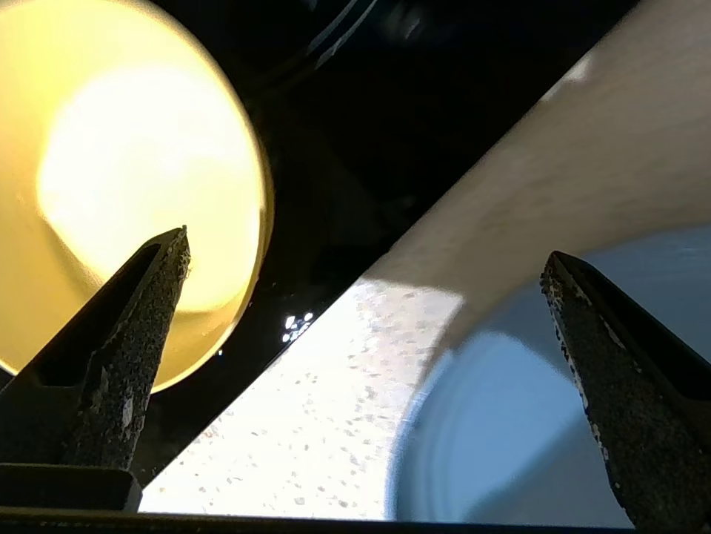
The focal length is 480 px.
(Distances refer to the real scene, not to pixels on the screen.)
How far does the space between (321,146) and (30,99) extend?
0.103m

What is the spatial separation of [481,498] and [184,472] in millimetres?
126

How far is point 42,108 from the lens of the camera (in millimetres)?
166

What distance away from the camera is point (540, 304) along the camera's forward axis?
0.169 metres

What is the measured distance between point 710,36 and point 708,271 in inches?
2.77

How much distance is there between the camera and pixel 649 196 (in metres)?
0.161

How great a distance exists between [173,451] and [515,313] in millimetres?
152

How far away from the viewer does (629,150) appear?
0.160 meters

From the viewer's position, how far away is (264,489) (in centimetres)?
20.4

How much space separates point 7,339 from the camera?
6.40 inches

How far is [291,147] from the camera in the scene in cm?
17.1

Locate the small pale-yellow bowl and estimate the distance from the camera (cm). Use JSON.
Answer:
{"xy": [82, 185], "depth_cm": 18.0}

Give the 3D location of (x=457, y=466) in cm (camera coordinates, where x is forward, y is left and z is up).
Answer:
(18.7, -3.8, -7.6)

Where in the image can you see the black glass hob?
(364, 112)

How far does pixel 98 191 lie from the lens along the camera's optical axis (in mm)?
181

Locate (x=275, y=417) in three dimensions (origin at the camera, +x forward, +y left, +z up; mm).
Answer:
(196, 33, -62)
